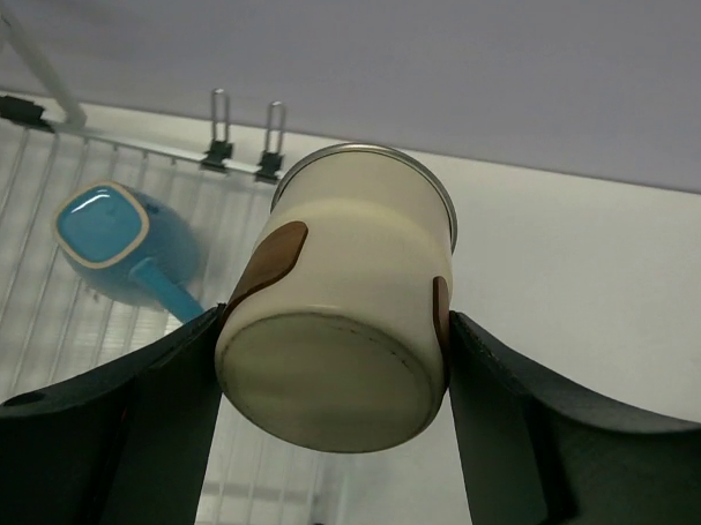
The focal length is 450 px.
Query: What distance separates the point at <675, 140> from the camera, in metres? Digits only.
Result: 0.421
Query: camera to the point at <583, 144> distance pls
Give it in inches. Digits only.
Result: 17.4
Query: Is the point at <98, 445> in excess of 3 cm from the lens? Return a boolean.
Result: True
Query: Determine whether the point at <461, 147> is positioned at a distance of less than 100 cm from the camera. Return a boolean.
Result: True
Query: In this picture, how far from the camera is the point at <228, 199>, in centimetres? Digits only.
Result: 43.9
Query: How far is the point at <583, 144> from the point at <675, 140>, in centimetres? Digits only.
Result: 8.0
